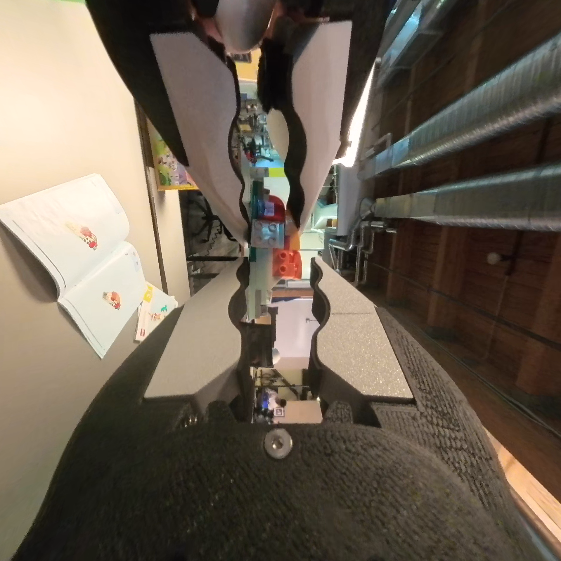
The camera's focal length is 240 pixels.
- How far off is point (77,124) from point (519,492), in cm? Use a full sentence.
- Point (519,492) and point (77,124) sit about 399.3 centimetres from each other.
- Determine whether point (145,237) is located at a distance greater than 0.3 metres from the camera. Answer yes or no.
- yes
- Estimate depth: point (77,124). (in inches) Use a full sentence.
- The camera sees point (77,124) at a depth of 13.5 inches.
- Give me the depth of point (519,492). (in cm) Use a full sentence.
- Relative to the camera, point (519,492) sits at a depth of 229.0 centimetres.
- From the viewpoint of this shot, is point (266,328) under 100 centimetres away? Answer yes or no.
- no
